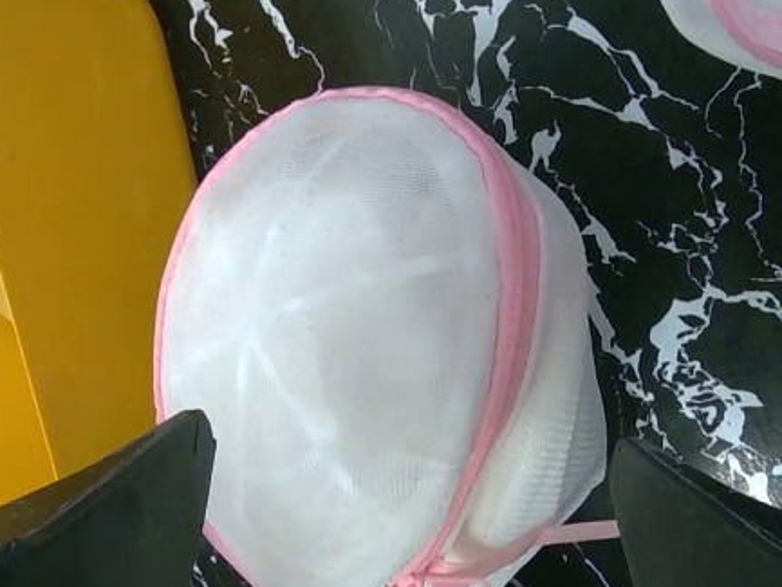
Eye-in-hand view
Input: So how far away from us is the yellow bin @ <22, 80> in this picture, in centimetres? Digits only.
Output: 29
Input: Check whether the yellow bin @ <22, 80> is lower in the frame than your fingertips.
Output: no
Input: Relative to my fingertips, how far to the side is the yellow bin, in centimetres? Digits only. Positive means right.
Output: -16
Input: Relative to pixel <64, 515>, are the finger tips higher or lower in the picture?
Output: higher
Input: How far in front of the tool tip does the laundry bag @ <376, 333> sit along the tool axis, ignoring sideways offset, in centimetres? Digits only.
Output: 4
